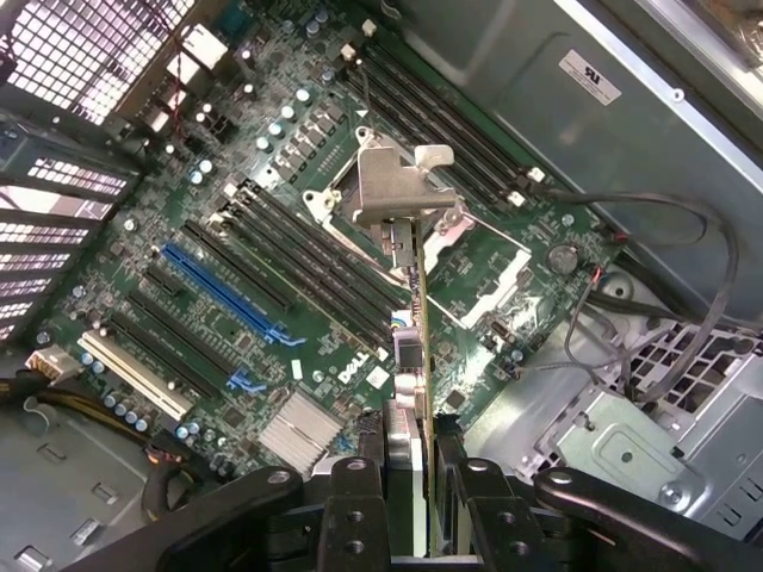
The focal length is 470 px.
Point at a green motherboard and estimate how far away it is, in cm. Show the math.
Location: (240, 229)
Endpoints: (159, 150), (494, 397)
Size in the image = √((494 − 159)² + (397 − 150)²) = 416 px
Physical size ≈ 28.6 cm
Depth = focal length × physical size ÷ size in the image = 470 × 28.6 ÷ 416 = 32.3 cm
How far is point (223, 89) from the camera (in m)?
0.310
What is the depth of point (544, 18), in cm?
20.0
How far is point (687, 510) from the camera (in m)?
0.262
